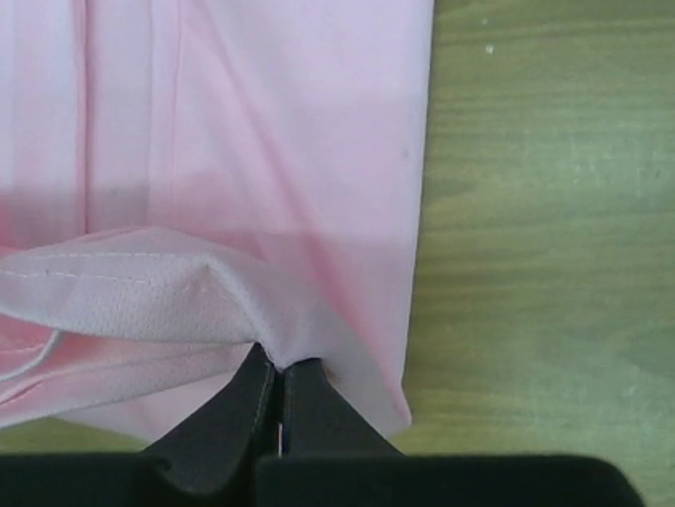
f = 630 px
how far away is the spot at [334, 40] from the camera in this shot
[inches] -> 10.1 inches
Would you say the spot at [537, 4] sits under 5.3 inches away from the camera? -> no
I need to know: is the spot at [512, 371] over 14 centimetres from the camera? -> yes
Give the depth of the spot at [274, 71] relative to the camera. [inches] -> 10.3 inches
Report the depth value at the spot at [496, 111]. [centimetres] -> 25.2 centimetres
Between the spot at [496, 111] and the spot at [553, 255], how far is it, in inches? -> 2.4 inches
